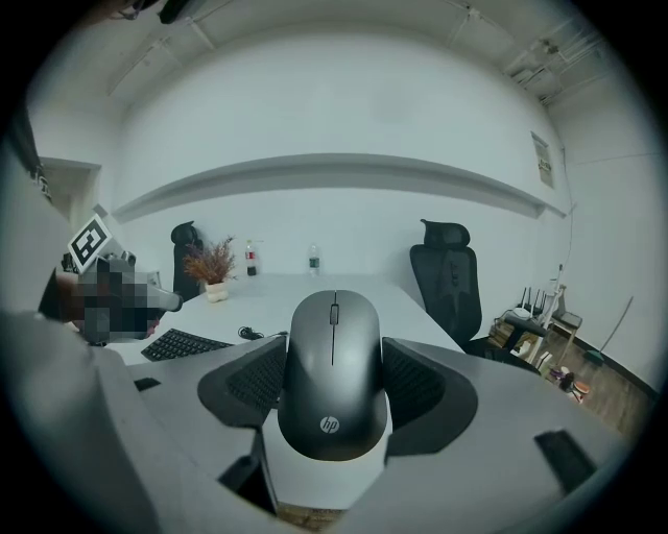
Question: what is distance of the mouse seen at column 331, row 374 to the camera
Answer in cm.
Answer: roughly 7.7cm

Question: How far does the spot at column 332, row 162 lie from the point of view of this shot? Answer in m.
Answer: roughly 0.867m

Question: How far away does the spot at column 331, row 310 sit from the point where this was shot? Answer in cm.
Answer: roughly 10.0cm

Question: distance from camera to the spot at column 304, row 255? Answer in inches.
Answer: roughly 40.3in

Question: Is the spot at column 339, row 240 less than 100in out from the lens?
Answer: yes

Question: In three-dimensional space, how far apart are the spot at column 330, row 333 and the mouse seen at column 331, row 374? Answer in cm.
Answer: roughly 2.4cm

